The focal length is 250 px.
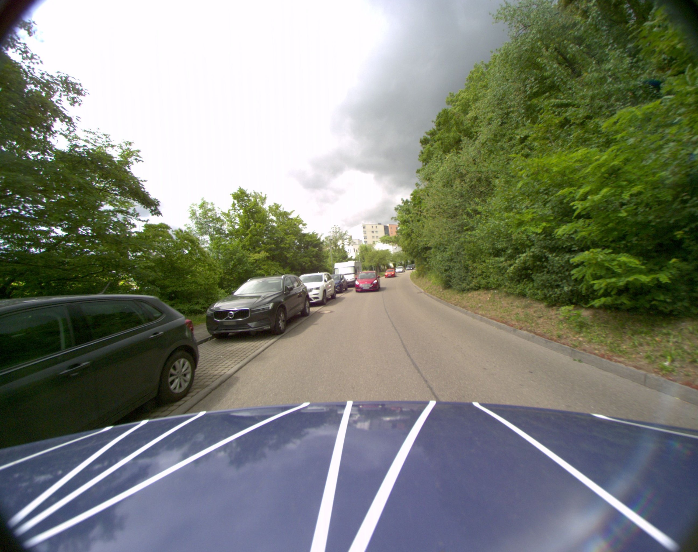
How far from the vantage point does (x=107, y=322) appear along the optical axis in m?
2.57

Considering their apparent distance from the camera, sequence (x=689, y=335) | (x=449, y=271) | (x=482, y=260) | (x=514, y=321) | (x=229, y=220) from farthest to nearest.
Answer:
(x=229, y=220), (x=449, y=271), (x=482, y=260), (x=514, y=321), (x=689, y=335)

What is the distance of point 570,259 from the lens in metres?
5.02

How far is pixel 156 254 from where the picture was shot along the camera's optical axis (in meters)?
7.14

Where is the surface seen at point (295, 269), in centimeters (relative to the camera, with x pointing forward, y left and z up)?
(2397, 540, 90)

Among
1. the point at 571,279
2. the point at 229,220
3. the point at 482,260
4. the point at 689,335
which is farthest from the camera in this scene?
the point at 229,220

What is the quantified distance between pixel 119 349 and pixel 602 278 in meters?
6.14

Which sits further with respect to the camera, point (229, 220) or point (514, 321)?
point (229, 220)

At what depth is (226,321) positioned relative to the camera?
5897 mm

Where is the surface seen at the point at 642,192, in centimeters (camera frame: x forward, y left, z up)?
(321, -383, 113)

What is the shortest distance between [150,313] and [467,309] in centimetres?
857

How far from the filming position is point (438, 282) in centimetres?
1530

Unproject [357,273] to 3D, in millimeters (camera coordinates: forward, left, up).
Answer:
(25779, -712, 546)

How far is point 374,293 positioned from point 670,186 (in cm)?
1549

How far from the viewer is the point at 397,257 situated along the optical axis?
7837 centimetres

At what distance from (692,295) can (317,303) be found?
10.7 meters

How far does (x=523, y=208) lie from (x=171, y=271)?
45.1 feet

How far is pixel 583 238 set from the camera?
413 cm

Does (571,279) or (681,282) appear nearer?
(681,282)

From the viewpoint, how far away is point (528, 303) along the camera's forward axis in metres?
6.46

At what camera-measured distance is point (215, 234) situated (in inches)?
662

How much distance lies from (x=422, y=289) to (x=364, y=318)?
373 inches

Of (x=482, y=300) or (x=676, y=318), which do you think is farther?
(x=482, y=300)
